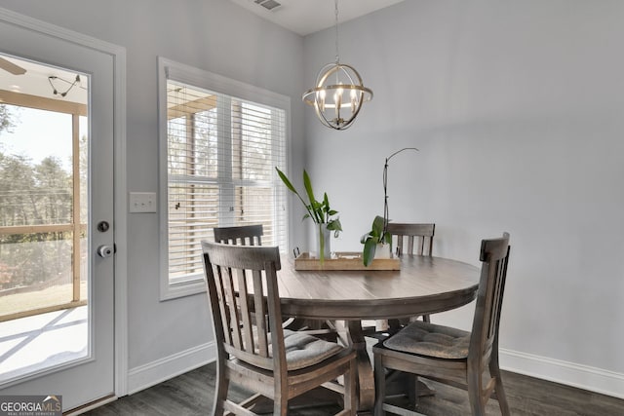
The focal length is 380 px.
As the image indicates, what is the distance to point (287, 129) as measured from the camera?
12.2ft

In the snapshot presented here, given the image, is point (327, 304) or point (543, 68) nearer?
point (327, 304)

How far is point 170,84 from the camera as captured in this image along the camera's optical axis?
9.00 ft

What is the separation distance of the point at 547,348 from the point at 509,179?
1.18 metres

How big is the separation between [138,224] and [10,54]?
1136 mm

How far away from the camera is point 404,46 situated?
3.23 metres

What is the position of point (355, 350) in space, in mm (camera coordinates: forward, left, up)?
(1845, -209, -687)

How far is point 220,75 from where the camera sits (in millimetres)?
3051

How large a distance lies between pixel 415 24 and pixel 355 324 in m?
2.51

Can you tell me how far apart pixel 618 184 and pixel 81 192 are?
3.22 meters

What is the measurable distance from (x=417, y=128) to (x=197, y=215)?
1.91m

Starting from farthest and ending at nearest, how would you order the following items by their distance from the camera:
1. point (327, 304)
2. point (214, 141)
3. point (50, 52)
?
point (214, 141), point (50, 52), point (327, 304)

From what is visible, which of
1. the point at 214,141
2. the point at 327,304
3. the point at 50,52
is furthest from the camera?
the point at 214,141

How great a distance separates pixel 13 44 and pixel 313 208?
1.76 meters

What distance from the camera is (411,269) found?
2.11m

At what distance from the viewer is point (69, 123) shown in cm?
219

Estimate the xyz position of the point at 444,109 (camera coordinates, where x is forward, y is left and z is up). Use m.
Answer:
(3.03, -1.05, 0.78)

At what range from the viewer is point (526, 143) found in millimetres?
2664

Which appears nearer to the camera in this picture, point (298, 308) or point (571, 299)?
point (298, 308)

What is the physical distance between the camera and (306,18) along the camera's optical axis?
138 inches

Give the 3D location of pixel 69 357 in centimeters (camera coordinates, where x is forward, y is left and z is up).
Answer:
(218, 138, -85)

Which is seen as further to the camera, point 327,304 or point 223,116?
point 223,116

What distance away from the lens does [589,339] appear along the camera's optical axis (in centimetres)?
244
